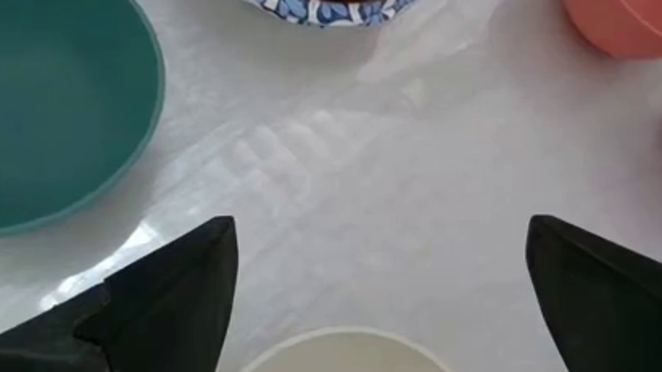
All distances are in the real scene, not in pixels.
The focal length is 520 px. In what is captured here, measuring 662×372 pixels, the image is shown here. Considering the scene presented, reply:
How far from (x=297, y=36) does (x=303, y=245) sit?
157mm

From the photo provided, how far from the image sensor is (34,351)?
5.7 centimetres

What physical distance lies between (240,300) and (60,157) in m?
0.131

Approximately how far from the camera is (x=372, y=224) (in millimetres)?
359

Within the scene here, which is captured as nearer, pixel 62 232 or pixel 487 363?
pixel 62 232

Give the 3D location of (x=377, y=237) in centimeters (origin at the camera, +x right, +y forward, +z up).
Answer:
(3.2, 35.8, -3.4)

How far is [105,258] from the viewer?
0.297 metres

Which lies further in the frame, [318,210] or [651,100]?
[651,100]

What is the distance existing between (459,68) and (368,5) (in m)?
0.123

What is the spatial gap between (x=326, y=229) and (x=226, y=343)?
9.3 centimetres

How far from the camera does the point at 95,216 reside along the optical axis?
0.990 feet

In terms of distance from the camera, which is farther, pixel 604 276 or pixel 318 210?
pixel 318 210

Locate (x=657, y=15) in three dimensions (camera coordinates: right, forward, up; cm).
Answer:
(31.7, 48.9, 16.6)

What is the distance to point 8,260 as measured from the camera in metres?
0.280

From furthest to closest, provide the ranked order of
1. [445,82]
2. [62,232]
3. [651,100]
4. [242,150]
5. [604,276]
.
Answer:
[651,100], [445,82], [242,150], [62,232], [604,276]

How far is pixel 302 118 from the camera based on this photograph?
36.5 centimetres

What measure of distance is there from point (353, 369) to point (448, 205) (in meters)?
0.153

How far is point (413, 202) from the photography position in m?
0.375

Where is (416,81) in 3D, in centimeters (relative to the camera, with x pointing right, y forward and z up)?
(6.8, 41.0, 8.3)

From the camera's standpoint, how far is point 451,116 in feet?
1.347

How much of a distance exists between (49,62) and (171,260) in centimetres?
26.8

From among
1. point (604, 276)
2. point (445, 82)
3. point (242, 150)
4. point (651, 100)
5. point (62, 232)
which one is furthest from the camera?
point (651, 100)

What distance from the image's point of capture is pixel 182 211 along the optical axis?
319 mm
